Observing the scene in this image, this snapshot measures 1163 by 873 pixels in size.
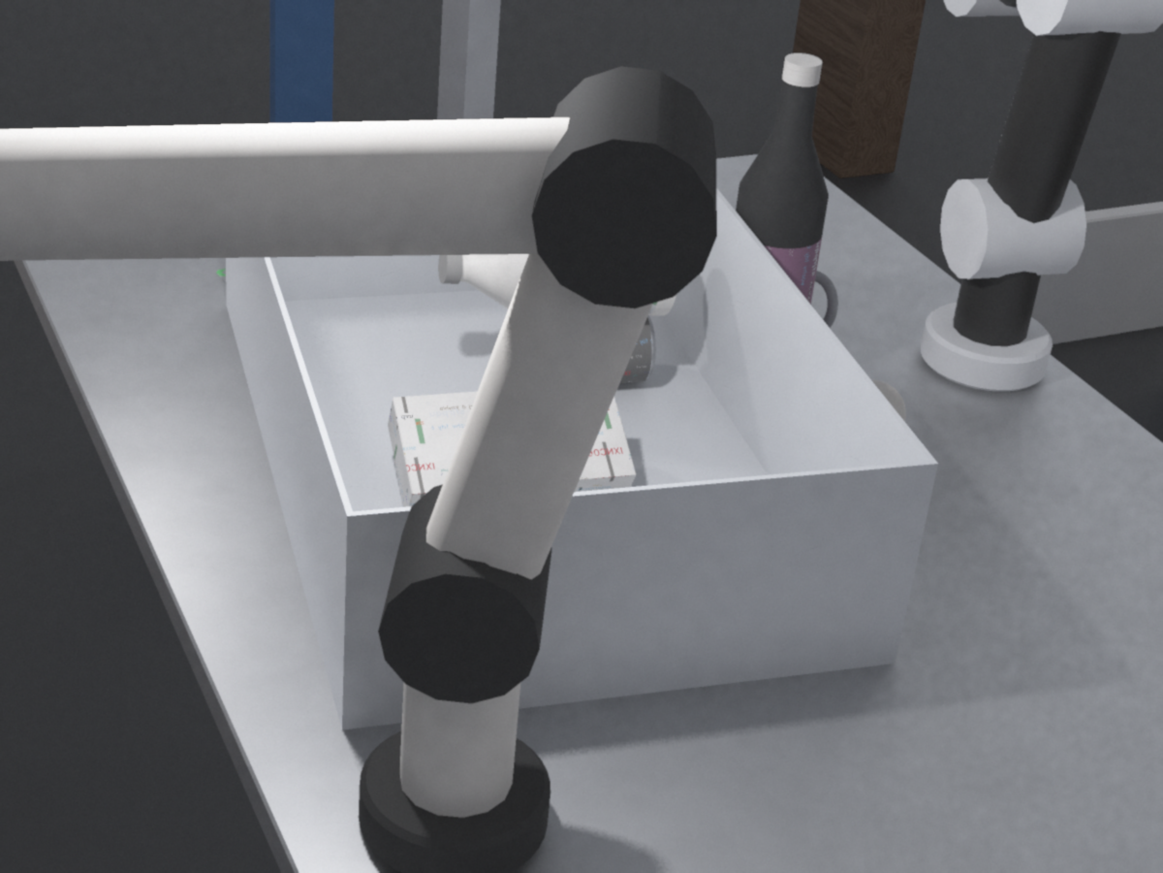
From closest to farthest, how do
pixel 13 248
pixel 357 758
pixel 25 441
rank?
pixel 13 248
pixel 357 758
pixel 25 441

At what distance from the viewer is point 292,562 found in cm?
141.1

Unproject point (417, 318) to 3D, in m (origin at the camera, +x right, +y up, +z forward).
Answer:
(-0.150, 0.108, 1.744)

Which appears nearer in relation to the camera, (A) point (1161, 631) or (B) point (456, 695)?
(B) point (456, 695)

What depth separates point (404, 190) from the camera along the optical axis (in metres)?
0.942

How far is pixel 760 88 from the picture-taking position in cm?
491.5

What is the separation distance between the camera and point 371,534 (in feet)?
3.874

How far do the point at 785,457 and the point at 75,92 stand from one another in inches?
133.27

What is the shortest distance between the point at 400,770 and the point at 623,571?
7.85 inches

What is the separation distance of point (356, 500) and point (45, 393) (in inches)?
79.57

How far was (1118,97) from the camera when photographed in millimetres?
5084

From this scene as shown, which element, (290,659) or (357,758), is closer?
(357,758)

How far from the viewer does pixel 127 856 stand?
241.5 centimetres

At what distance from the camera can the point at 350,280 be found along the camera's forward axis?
1758mm

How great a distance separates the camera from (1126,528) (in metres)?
1.548

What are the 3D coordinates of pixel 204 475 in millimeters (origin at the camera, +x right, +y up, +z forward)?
(-297, -31, 1499)

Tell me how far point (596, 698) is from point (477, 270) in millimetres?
422

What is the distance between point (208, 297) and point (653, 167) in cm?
92.6

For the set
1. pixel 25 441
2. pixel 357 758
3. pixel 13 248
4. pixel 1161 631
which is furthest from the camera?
pixel 25 441

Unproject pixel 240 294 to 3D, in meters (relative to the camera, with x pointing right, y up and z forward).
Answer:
(-0.290, 0.121, 1.624)

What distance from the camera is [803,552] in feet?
4.226

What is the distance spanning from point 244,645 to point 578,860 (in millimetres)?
300

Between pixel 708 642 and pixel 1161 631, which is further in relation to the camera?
pixel 1161 631
